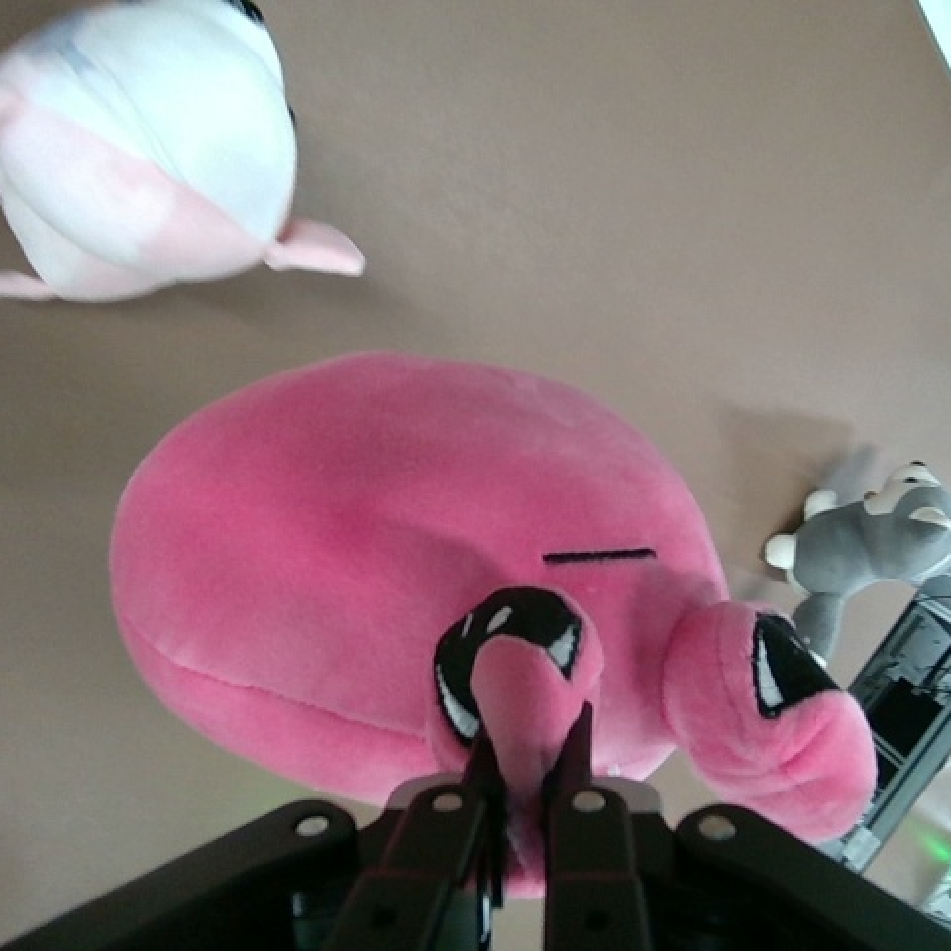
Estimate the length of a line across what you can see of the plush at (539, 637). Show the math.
Physical span ≈ 19.5 cm
Edges: (156, 446), (867, 801)
Span in pixels = √((867 - 156)² + (801 - 446)²) = 795 px
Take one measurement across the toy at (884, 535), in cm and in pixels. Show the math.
Physical span ≈ 19.2 cm
Edges: (797, 590), (950, 495)
Span in pixels = √((950 - 797)² + (590 - 495)²) = 180 px
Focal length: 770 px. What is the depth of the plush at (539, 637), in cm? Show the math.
Distance = focal length · physical span / span in pixels = 770 · 19.5 / 795 = 18.9 cm
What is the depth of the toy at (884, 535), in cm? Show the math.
Distance = focal length · physical span / span in pixels = 770 · 19.2 / 180 = 82.1 cm
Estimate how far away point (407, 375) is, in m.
0.213
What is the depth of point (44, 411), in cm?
42.1
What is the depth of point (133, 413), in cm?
44.6
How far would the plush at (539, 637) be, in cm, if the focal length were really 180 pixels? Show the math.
Distance = focal length · physical span / span in pixels = 180 · 19.5 / 795 = 4.4 cm
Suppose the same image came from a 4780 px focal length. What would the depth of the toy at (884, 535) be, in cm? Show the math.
Distance = focal length · physical span / span in pixels = 4780 · 19.2 / 180 = 509.9 cm
